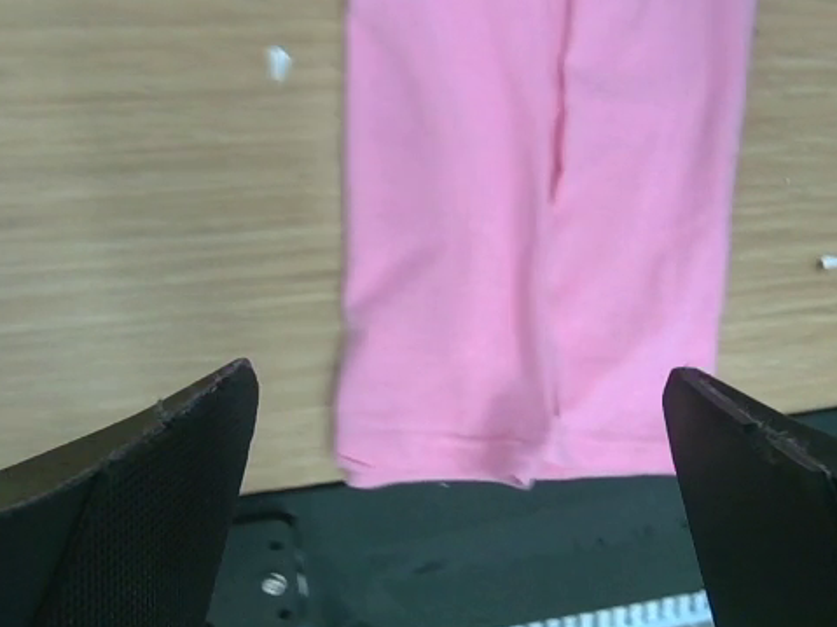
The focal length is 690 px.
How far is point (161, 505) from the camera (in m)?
0.102
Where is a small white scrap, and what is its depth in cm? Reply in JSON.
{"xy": [280, 60], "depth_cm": 34.3}
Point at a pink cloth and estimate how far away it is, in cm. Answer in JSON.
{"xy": [553, 27], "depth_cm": 37.2}
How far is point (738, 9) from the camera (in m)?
0.392
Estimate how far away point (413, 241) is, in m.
0.369
